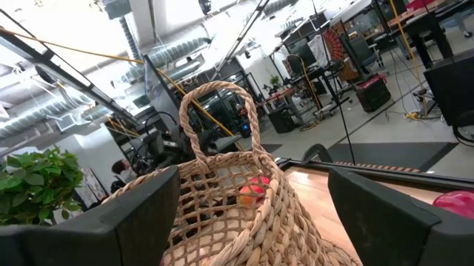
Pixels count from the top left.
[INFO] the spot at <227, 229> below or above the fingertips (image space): below
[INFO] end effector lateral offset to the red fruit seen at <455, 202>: right by 25.9 centimeters
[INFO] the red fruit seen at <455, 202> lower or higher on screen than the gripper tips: lower
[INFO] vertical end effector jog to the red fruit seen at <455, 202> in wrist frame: down by 12.4 centimeters
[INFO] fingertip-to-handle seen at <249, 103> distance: 20.2 centimeters
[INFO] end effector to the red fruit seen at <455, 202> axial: 14.7 centimeters
